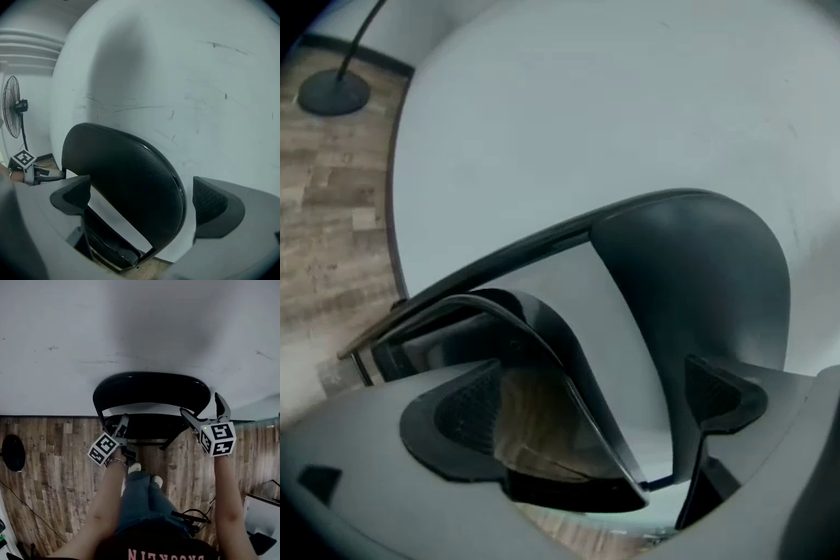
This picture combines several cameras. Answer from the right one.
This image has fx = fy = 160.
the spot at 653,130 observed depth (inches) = 5.3
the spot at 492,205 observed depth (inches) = 8.5
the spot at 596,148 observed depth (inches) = 6.5
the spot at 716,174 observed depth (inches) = 4.6
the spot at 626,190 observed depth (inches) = 6.2
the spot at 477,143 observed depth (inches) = 9.1
